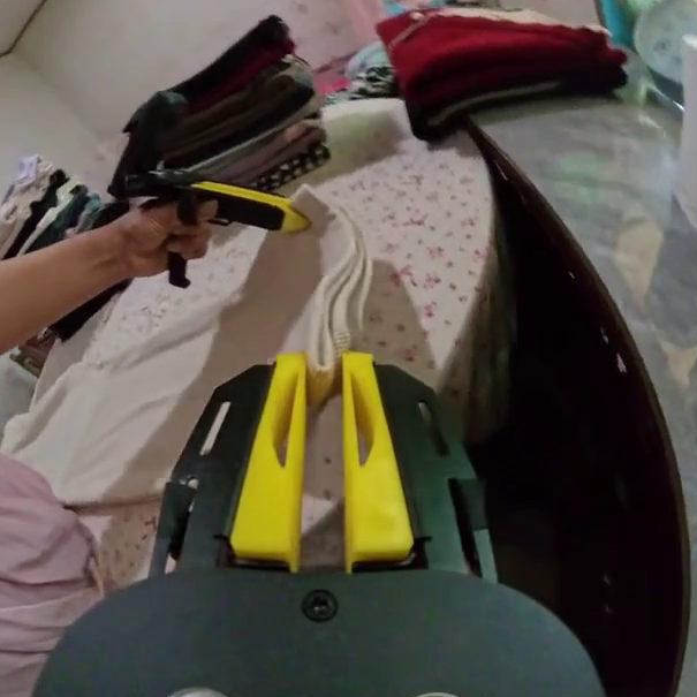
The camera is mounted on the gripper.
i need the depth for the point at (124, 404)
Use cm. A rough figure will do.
Approximately 43 cm.
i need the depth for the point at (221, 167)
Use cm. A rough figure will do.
Approximately 58 cm.
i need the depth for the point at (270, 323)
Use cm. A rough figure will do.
Approximately 38 cm.
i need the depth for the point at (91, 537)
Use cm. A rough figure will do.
Approximately 32 cm.
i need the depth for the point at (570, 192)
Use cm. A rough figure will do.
Approximately 26 cm.
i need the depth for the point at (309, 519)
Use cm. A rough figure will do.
Approximately 24 cm.
